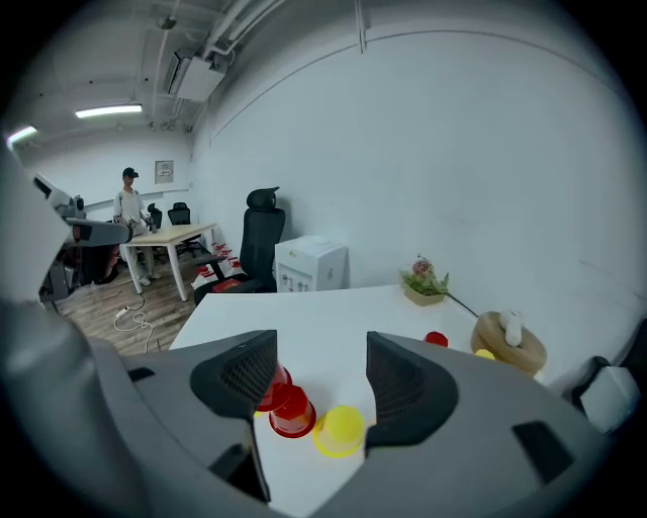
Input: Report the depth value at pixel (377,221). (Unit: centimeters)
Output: Estimated at 75.4 cm.
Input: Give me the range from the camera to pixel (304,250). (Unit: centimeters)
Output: Its depth is about 72.5 cm.
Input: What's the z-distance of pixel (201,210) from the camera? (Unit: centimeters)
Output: It's 270.5 cm away.
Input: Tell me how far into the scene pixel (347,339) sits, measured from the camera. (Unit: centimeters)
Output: About 34.8 cm.
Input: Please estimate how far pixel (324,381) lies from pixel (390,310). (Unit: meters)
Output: About 0.314 m apart.
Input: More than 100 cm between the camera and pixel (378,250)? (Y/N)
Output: N
